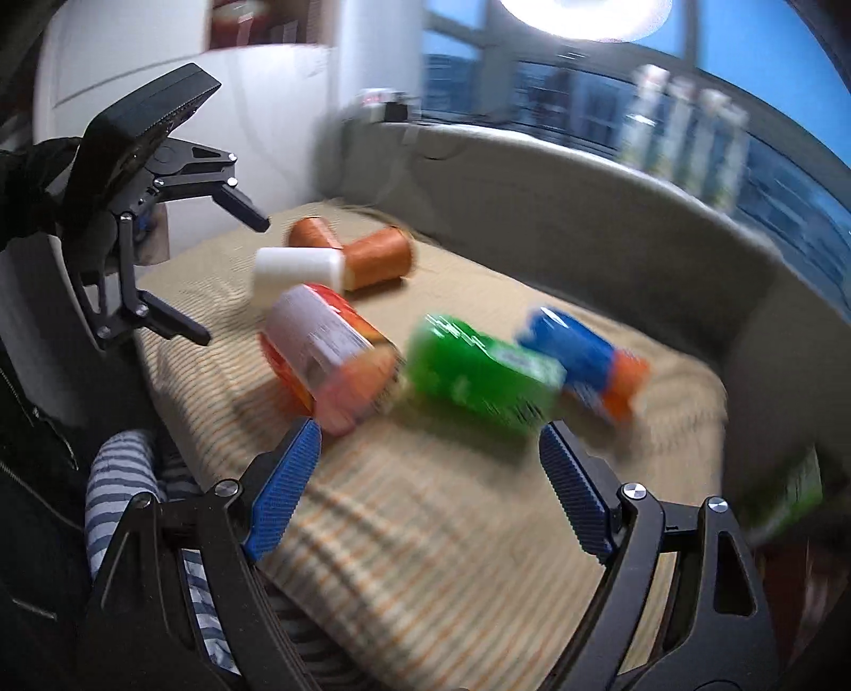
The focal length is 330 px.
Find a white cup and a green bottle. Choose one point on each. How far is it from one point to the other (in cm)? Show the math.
White cup: at (279, 267), depth ≈ 31.4 cm
Green bottle: at (512, 385), depth ≈ 22.8 cm
Offset in the image plane ≈ 24.1 cm
Depth offset = 31.4 - 22.8 = 8.6 cm
Distance = √(offset in the image plane² + depth offset²) = √(24.1² + 8.6²) = 25.6 cm
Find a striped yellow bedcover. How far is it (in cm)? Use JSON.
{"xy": [430, 545], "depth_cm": 17.7}
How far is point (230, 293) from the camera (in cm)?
37.8
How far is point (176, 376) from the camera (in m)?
0.264
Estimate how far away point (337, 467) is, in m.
0.216
